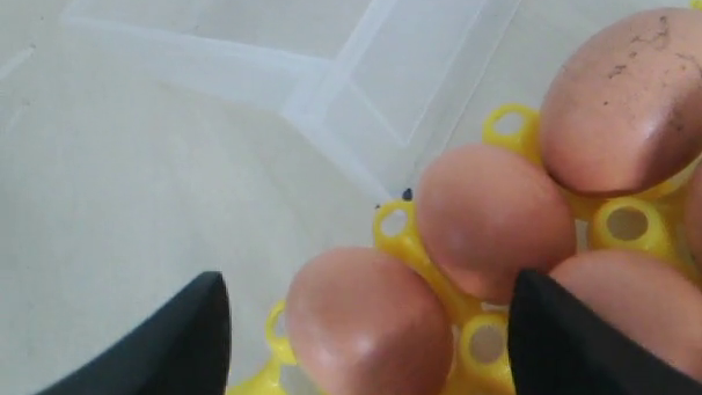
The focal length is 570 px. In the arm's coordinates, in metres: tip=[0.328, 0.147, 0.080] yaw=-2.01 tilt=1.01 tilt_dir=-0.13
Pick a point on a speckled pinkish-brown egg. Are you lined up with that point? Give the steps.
Speckled pinkish-brown egg: at (368, 327)
Going straight down, the gripper lands at: (430, 355)
Gap right in the image ~ -0.013 m
Gap up in the image ~ 0.006 m
Image right, in the arm's axes = (cos(yaw), sin(yaw)) = (cos(-2.01), sin(-2.01)) = (-0.425, -0.905)
Image up, in the arm's axes = (-sin(yaw), cos(yaw)) = (0.905, -0.425)
Move = gap right * image right + gap up * image up = -0.013 * (-0.425, -0.905) + 0.006 * (0.905, -0.425) = (0.011, 0.009) m
New position = tip + move = (0.328, 0.147) + (0.011, 0.009) = (0.339, 0.156) m
Length of the move = sqrt(0.011**2 + 0.009**2) = 0.014 m
Lined up (within 0.02 m)? 0.014 < 0.02, so yes
